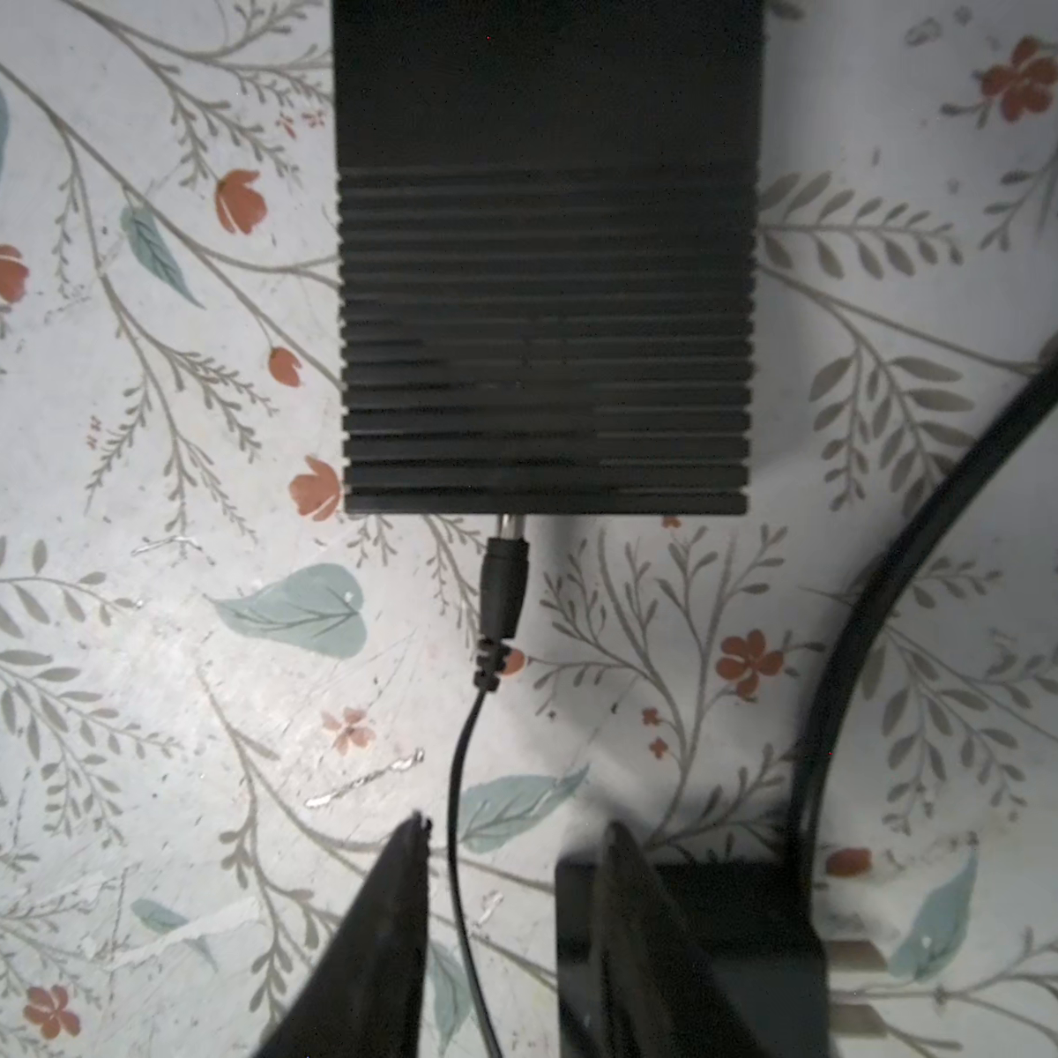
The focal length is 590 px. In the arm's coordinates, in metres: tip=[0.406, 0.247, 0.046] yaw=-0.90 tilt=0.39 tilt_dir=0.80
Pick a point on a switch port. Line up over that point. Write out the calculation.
Switch port: at (510, 505)
Where the gripper would land: (515, 749)
Error right in the picture ~ 0.000 m
Error up in the picture ~ 0.051 m
Picture right, in the arm's axes = (cos(yaw), sin(yaw)) = (cos(-0.90), sin(-0.90)) = (0.622, -0.783)
Picture up, in the arm's axes = (-sin(yaw), cos(yaw)) = (0.783, 0.622)
Move = error right * picture right + error up * picture up = 0.000 * (0.622, -0.783) + 0.051 * (0.783, 0.622) = (0.040, 0.032) m
New position = tip + move = (0.406, 0.247) + (0.040, 0.032) = (0.446, 0.279) m
Distance to move = sqrt(0.040**2 + 0.032**2) = 0.051 m
Lined up already (within 0.02 m)? 0.051 >= 0.02, so no
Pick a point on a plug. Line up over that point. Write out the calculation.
Plug: at (502, 587)
Where the gripper would land: (515, 749)
Error right in the picture ~ -0.001 m
Error up in the picture ~ 0.037 m
Picture right, in the arm's axes = (cos(yaw), sin(yaw)) = (cos(-0.90), sin(-0.90)) = (0.622, -0.783)
Picture up, in the arm's axes = (-sin(yaw), cos(yaw)) = (0.783, 0.622)
Move = error right * picture right + error up * picture up = -0.001 * (0.622, -0.783) + 0.037 * (0.783, 0.622) = (0.028, 0.024) m
New position = tip + move = (0.406, 0.247) + (0.028, 0.024) = (0.434, 0.271) m
Distance to move = sqrt(0.028**2 + 0.024**2) = 0.037 m
Lined up already (within 0.02 m)? 0.037 >= 0.02, so no
